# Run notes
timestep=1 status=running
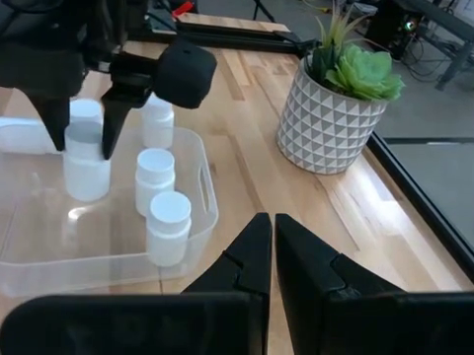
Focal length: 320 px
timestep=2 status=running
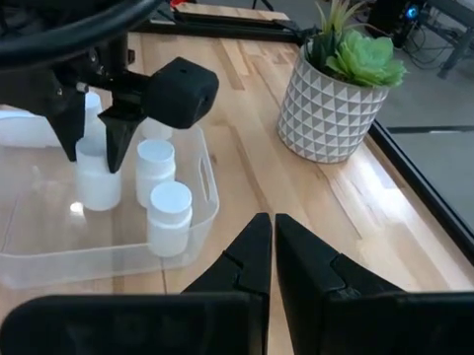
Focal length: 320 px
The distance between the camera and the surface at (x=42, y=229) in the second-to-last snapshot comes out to 326 mm.
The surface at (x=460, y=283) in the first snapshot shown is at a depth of 375 mm.
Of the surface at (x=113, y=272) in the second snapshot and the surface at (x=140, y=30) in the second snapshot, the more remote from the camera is the surface at (x=140, y=30) in the second snapshot.
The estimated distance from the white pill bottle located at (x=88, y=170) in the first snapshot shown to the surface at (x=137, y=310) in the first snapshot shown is 288 mm.
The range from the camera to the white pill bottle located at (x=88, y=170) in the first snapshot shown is 295 mm.
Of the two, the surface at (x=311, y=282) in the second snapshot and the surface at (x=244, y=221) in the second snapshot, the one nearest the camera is the surface at (x=311, y=282) in the second snapshot.
